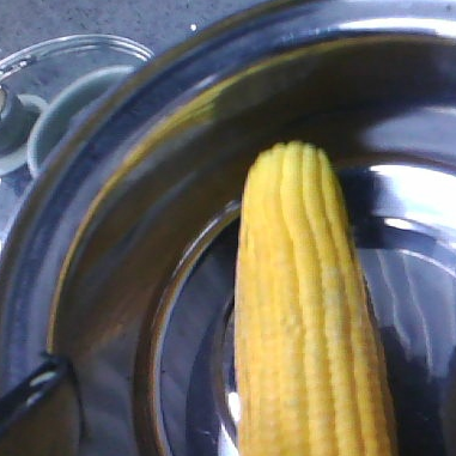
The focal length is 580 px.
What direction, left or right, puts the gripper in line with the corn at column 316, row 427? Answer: right
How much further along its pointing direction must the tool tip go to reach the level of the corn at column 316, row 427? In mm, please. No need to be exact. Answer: 57
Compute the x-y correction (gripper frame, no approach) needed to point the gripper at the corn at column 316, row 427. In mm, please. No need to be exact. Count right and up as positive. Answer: [20, -54]
